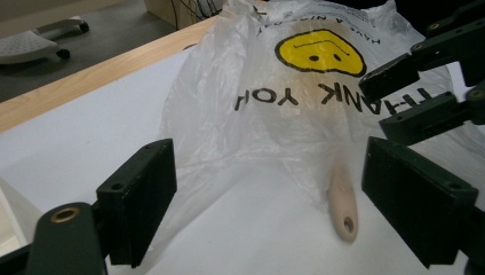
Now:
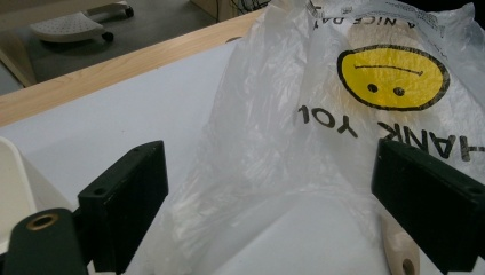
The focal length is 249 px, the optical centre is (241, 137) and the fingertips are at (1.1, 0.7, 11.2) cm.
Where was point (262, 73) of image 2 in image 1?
[210, 73]
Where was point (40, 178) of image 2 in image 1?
[16, 193]
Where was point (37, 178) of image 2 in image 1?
[13, 193]
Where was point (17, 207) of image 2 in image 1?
out of view
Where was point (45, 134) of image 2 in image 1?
[8, 153]
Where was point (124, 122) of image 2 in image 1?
[88, 133]
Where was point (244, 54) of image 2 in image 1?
[197, 60]
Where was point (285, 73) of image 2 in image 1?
[227, 69]
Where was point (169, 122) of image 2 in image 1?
[132, 128]
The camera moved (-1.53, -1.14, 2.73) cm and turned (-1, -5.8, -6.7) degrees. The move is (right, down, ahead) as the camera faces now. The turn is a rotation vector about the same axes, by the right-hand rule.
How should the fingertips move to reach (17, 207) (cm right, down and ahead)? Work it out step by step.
In image 1: out of view, so can't triangulate
Depth ≈ 17.5 cm
Right of the camera ≈ -15.9 cm
Down from the camera ≈ 5.0 cm
Offset = (right, down, depth) - fingertips = (-15.9, 5.0, 17.5) - (1.1, 0.7, 11.2) = (-17.0, 4.3, 6.3) cm
If I closed now, would that point be between the fingertips? no
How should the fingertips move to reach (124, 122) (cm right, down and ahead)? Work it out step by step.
In image 1: (88, 133)
Lens distortion: small
Without the rotation = (88, 133) rotated by (1, 5.8, 6.7) degrees = (122, 114)
Disparity in y = 114 - 122 = -8 px, too small to triangulate
Depth ≈ 27.5 cm
Right of the camera ≈ -13.1 cm
Down from the camera ≈ -1.7 cm
Offset = (right, down, depth) - fingertips = (-13.1, -1.7, 27.5) - (1.1, 0.7, 11.2) = (-14.2, -2.4, 16.3) cm
If I closed now, would that point be between the fingertips? no
